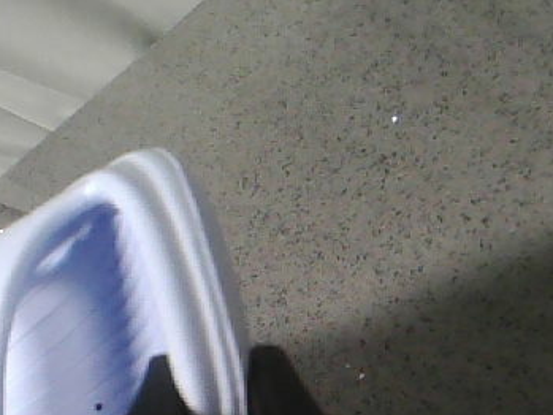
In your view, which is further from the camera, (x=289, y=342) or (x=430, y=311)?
(x=289, y=342)

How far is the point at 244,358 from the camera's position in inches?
4.13

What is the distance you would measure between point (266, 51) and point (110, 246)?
41.8 centimetres

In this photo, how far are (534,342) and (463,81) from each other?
0.14 meters

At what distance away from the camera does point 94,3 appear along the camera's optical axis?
70.7cm

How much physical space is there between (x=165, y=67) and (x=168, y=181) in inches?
22.77

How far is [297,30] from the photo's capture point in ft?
1.75

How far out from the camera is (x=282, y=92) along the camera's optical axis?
519 mm

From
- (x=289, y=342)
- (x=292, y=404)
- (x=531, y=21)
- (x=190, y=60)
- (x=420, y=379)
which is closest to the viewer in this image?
(x=292, y=404)

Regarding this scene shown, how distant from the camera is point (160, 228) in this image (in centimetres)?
11.5

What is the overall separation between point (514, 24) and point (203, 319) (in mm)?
321

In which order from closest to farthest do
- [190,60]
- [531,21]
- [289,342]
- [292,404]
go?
[292,404] → [531,21] → [289,342] → [190,60]

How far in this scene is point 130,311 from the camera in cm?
15.5

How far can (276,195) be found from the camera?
482mm

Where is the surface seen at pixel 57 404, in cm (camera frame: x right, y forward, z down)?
(-4.6, 16.2, 4.2)

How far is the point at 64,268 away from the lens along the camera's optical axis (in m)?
0.16

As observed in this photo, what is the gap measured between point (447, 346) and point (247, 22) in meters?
0.33

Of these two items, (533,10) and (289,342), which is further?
(289,342)

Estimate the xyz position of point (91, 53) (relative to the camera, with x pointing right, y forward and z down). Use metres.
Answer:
(-0.179, 0.737, -0.149)

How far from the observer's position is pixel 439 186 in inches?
15.02

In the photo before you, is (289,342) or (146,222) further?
(289,342)

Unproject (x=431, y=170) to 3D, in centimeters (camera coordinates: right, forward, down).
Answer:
(7.6, 39.0, -1.8)

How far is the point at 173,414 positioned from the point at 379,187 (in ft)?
1.08
